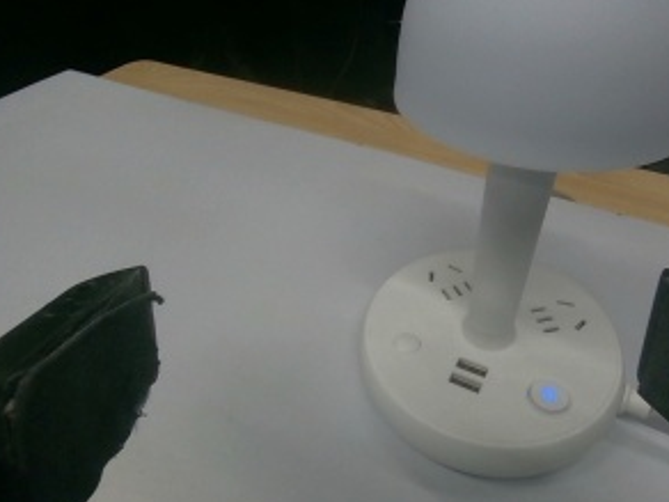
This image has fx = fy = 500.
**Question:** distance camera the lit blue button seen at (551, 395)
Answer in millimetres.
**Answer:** approximately 200 millimetres

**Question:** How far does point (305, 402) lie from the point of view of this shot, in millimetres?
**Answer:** approximately 240 millimetres

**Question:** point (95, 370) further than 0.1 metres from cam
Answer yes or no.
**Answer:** no

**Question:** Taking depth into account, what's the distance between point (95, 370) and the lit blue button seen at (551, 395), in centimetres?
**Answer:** approximately 18 centimetres

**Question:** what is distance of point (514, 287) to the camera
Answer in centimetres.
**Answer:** approximately 20 centimetres

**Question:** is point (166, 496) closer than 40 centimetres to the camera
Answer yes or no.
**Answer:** yes

